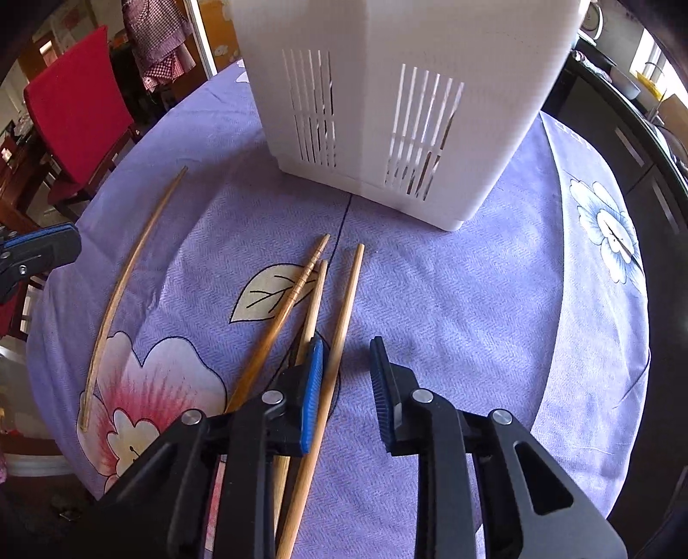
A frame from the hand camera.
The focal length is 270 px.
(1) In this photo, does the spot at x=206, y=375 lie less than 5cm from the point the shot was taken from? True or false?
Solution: false
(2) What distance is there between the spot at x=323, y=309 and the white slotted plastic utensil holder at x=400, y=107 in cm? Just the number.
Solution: 10.3
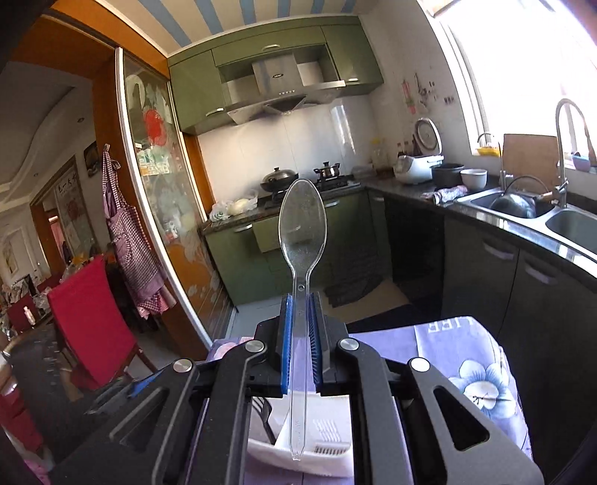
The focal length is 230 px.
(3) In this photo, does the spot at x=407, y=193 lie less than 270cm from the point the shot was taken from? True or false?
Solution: true
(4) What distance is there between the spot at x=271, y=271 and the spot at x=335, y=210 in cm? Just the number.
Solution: 66.6
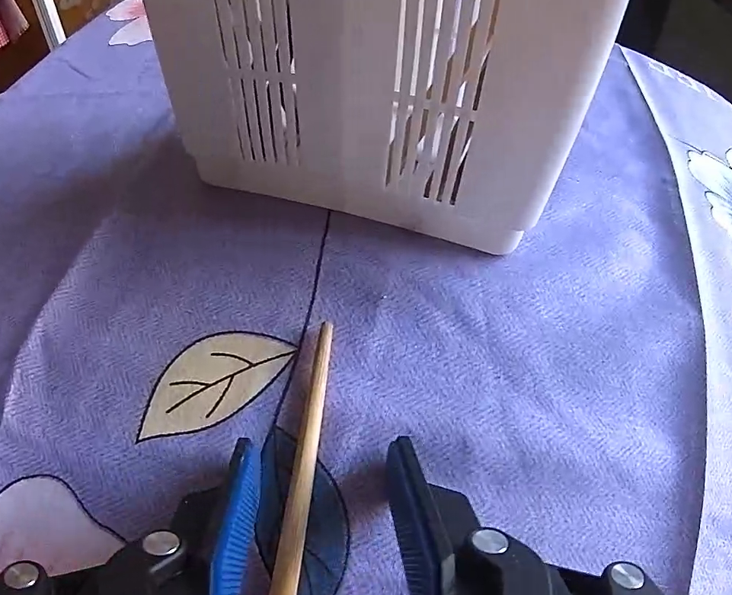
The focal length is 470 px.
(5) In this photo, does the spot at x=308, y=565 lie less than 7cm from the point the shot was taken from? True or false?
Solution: false
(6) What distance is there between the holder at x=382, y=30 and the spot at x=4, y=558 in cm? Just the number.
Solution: 18.7
